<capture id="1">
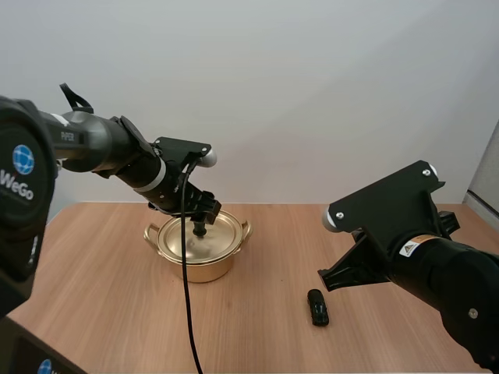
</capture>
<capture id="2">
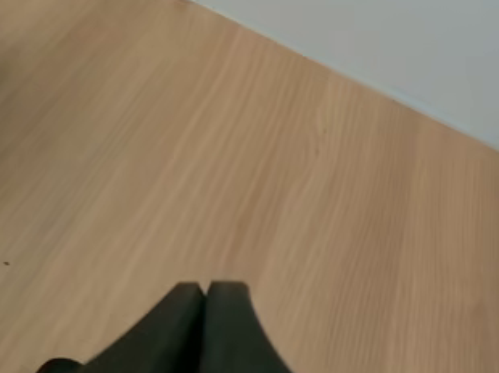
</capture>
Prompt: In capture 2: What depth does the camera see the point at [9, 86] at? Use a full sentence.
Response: The depth of the point at [9, 86] is 38.4 cm.

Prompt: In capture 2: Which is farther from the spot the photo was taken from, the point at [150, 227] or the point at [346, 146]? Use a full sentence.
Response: Comparing the point at [346, 146] and the point at [150, 227], the more distant object is the point at [346, 146].

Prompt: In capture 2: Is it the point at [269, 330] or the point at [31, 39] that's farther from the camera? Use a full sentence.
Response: Of the point at [269, 330] and the point at [31, 39], the more distant from the viewpoint is the point at [31, 39].

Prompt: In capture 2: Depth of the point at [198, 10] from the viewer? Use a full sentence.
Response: The camera depth at the point at [198, 10] is 48.8 cm.

